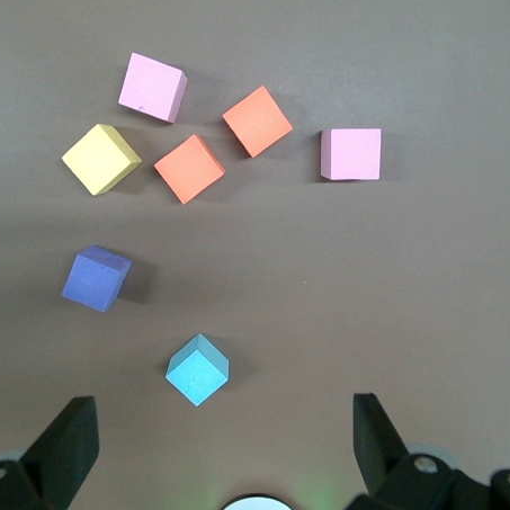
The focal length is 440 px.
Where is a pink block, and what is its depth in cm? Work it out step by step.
Position in the image: (153, 88)
Endpoints: (145, 112), (161, 63)
Size in the image = √((161 - 145)² + (112 - 63)²) = 52 px
Real size ≈ 5.8 cm
Depth = focal length · real size / size in the image = 440 · 5.8 / 52 = 49.1 cm
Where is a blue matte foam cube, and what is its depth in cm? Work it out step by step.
Position in the image: (198, 369)
Endpoints: (178, 390), (218, 350)
Size in the image = √((218 - 178)² + (390 - 350)²) = 57 px
Real size ≈ 7.5 cm
Depth = focal length · real size / size in the image = 440 · 7.5 / 57 = 57.9 cm
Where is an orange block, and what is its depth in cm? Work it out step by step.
Position in the image: (258, 122)
Endpoints: (242, 100), (273, 143)
Size in the image = √((273 - 242)² + (143 - 100)²) = 53 px
Real size ≈ 6.2 cm
Depth = focal length · real size / size in the image = 440 · 6.2 / 53 = 51.5 cm
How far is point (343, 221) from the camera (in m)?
0.600
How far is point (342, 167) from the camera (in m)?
0.523
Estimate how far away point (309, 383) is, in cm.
64.9
